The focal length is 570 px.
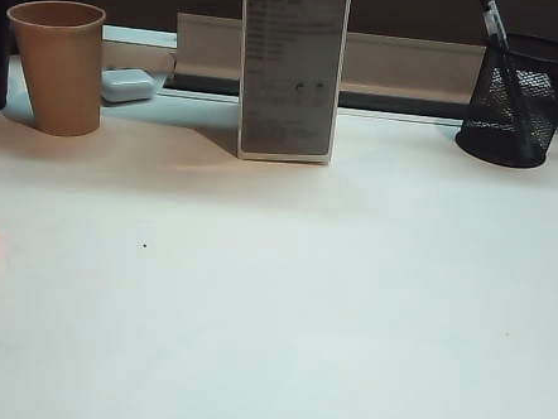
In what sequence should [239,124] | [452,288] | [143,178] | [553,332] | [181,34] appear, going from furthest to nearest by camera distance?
[181,34] → [239,124] → [143,178] → [452,288] → [553,332]

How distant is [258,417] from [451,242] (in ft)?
0.680

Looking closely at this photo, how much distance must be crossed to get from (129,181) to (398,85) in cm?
38.5

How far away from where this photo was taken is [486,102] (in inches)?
20.78

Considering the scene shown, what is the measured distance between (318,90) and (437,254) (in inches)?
6.25

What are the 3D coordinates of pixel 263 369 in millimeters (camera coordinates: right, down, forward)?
(-8, 82, 291)

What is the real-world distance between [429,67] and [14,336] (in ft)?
1.811

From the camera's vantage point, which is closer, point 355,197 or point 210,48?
point 355,197

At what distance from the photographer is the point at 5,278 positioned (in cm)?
32.9

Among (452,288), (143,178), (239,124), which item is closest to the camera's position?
(452,288)

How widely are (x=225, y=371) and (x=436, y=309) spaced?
0.446 ft

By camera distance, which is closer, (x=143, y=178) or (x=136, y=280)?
(x=136, y=280)

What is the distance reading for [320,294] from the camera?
34.6 cm

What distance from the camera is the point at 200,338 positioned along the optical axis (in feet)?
1.000

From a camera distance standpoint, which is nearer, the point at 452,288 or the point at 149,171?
the point at 452,288

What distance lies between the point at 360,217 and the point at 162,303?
0.169 m

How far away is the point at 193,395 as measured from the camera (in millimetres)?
273

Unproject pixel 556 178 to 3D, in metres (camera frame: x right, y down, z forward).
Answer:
(0.243, -0.027, 0.512)

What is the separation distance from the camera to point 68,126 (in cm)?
48.5

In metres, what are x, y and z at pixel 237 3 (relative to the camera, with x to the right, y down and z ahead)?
(-0.048, -0.243, 0.681)

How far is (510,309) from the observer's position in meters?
0.352

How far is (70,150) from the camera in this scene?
465mm

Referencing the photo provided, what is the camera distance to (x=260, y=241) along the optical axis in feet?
1.269
